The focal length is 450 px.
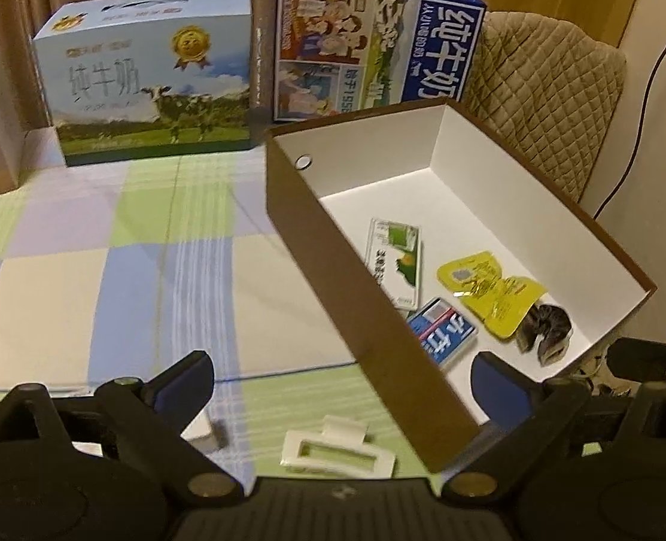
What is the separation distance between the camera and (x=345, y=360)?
0.399 m

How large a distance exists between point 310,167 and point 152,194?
0.199m

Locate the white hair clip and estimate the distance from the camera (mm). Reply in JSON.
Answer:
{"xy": [338, 450], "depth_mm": 325}

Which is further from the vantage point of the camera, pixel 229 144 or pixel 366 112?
pixel 229 144

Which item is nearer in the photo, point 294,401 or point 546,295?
point 294,401

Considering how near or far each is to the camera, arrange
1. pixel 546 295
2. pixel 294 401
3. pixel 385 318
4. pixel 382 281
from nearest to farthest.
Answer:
pixel 385 318 < pixel 294 401 < pixel 382 281 < pixel 546 295

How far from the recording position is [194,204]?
50.8cm

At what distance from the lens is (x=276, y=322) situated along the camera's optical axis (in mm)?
418

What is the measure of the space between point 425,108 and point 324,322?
28.2 cm

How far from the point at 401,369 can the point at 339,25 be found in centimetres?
43.3

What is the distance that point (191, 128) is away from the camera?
0.534 metres

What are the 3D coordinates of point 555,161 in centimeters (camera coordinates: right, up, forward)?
(44.1, 21.2, 79.0)

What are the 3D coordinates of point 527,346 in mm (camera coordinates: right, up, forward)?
(190, -77, 405)

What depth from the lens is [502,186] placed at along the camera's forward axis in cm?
47.9

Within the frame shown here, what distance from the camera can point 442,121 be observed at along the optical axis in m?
0.530

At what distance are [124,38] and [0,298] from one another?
12.67 inches

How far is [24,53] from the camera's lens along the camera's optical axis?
1.092 metres

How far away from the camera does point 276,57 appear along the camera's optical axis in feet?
1.785
